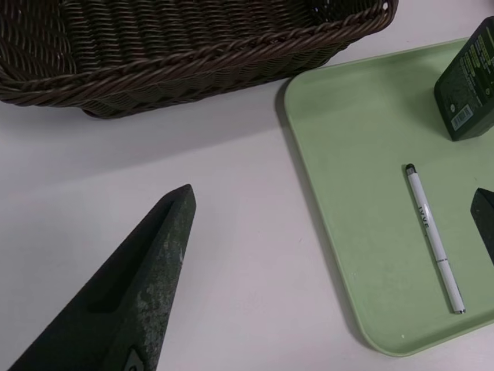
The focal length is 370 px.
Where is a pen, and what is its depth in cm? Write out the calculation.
Pixel: (434, 237)
Edges: (408, 164), (460, 313)
Apparent span = √((460 - 408)² + (313 - 164)²) = 158 px
Real span ≈ 13.9 cm
Depth = focal length × real span / apparent span = 370 × 13.9 / 158 = 32.6 cm
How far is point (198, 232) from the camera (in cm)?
31.8
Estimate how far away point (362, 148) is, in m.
0.35
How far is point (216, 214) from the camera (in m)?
0.32
